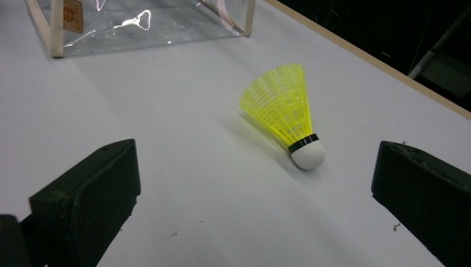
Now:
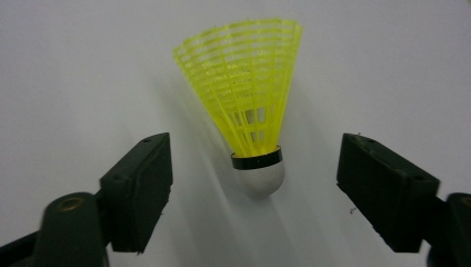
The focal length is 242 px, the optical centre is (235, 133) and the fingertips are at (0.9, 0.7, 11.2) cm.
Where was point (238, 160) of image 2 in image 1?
[292, 145]
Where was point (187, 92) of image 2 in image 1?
[243, 125]
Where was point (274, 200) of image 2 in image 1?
[321, 176]
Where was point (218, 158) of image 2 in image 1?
[276, 156]
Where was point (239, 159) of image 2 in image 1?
[293, 143]
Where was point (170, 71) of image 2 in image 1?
[231, 116]
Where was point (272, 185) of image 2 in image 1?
[318, 158]
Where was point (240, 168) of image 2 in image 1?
[294, 150]
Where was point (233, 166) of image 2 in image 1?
[288, 154]
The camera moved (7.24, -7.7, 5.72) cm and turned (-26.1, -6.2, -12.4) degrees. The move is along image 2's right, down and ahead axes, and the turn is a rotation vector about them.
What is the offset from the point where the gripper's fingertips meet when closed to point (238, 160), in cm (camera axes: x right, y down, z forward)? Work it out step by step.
Same point in image 1: (292, 145)
Lens distortion: small
Corrected for the turn = (292, 145) rotated by (26.1, 6.2, 12.4) degrees = (335, 45)
Shift in y = 45 - 160 = -115 px
Pixels from centre = 45 - 133 = -88 px
Depth = (focal length · move down - pixels from centre · move ahead) / shift = (242 · (-7.7) - (-88) · 5.72) / (-115) = (-1863.4 - (-503.36)) / (-115) = -1360.04 / (-115) = 11.8 cm
Right of the camera = (x - centre x) · depth / focal length = (238 - 235) · 11.8 / 242 = 0.1 cm
Down from the camera = (y - centre y) · depth / focal length = (160 - 133) · 11.8 / 242 = 1.3 cm
Offset = (right, down, depth) - fingertips = (0.1, 1.3, 11.8) - (0.9, 0.7, 11.2) = (-0.8, 0.6, 0.6) cm
Between the fingers? yes
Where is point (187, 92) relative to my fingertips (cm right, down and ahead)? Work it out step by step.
Same point in image 1: (243, 125)
Lens distortion: small
Corrected for the turn = (243, 125) rotated by (26.1, 6.2, 12.4) degrees = (287, 10)
Shift in x = 287 - 187 = 100 px
Pixels from centre = 287 - 235 = 52 px
Depth = (focal length · move right - pixels from centre · move ahead) / shift = (242 · 7.24 - 52 · 5.72) / 100 = (1752.08 - 297.44) / 100 = 1454.64 / 100 = 14.5 cm
Right of the camera = (x - centre x) · depth / focal length = (187 - 235) · 14.5 / 242 = -2.9 cm
Down from the camera = (y - centre y) · depth / focal length = (92 - 133) · 14.5 / 242 = -2.5 cm
Offset = (right, down, depth) - fingertips = (-2.9, -2.5, 14.5) - (0.9, 0.7, 11.2) = (-3.8, -3.2, 3.3) cm
Between the fingers? no
